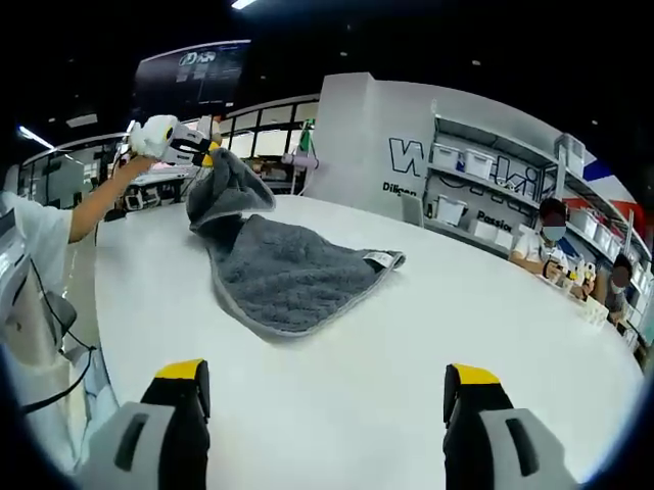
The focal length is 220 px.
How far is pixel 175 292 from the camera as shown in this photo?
23.3cm

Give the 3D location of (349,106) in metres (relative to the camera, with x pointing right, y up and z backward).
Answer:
(0.302, 2.138, -2.363)

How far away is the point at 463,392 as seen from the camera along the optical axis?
0.218 feet

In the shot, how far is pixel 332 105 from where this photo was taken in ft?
8.02

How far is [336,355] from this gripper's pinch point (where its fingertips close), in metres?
0.08

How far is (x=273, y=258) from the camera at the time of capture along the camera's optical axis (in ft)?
1.12

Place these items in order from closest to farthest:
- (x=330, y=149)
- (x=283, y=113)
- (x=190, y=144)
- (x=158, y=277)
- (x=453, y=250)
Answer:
(x=158, y=277) < (x=190, y=144) < (x=453, y=250) < (x=330, y=149) < (x=283, y=113)

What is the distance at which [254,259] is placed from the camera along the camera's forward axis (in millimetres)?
326

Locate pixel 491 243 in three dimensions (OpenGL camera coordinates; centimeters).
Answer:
(157.0, 18.9, -163.5)

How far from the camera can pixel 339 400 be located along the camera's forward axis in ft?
0.49

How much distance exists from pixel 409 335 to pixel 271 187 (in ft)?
8.89

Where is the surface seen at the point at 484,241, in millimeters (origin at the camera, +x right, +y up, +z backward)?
(1511, 208, -1668)

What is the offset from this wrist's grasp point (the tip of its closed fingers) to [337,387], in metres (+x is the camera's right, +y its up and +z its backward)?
(-0.003, -0.051, -0.034)

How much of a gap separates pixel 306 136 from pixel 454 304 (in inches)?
105.97

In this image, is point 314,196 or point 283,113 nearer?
point 314,196

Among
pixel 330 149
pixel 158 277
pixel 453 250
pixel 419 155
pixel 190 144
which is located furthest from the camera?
pixel 330 149

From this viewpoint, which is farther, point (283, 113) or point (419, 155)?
point (283, 113)

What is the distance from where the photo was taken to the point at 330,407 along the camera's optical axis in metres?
0.14

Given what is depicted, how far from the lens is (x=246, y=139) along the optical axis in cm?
413.4

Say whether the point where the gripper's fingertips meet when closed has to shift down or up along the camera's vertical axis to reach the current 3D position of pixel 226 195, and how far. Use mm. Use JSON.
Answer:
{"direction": "up", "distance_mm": 179}

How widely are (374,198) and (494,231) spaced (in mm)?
1564

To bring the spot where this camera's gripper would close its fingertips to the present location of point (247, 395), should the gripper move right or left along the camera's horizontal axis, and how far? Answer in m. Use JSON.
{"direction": "left", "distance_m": 0.074}

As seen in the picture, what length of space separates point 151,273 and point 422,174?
2.77 meters

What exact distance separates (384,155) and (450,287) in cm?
257.7

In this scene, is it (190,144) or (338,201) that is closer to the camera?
(190,144)

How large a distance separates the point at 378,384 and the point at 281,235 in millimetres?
299

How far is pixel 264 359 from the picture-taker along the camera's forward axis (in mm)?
177
